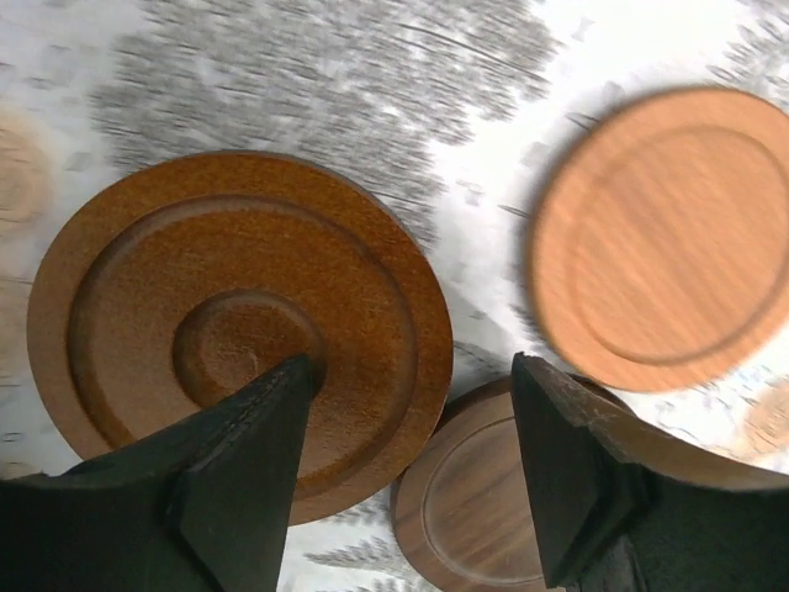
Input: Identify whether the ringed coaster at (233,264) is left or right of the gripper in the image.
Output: left
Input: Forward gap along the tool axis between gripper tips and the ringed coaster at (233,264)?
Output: ~1.2 cm
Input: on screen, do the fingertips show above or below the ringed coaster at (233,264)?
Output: below
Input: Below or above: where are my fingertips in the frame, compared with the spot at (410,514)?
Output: above
